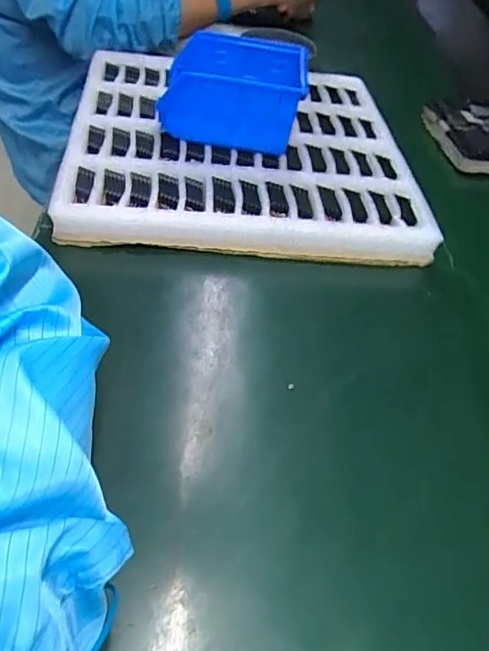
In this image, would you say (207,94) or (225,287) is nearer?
(225,287)

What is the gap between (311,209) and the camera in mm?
471

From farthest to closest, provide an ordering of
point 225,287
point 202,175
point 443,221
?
point 443,221 > point 202,175 > point 225,287

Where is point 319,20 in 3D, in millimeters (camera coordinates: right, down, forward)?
(116, -471, 813)

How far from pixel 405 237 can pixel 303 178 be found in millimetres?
112

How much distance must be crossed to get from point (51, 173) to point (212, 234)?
0.637m

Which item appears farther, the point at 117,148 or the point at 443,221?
the point at 443,221

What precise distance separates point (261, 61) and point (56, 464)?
1.588 ft

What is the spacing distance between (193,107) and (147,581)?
0.424 m

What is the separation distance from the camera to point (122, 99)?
1.897 feet

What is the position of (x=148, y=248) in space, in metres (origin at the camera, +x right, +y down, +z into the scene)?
(-0.083, -0.068, 0.449)

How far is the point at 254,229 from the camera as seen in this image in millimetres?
447

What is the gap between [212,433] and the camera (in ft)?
1.116

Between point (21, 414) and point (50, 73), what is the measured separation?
0.759m

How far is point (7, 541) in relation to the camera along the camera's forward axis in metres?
0.156

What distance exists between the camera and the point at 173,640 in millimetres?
255

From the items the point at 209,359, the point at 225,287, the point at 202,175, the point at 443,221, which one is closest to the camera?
the point at 209,359

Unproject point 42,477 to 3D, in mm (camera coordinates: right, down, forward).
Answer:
(-68, 51, 172)

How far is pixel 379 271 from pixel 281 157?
0.489 ft

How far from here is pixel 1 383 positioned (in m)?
0.182

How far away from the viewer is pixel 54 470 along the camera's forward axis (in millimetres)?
176

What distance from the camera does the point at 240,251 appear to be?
0.458m
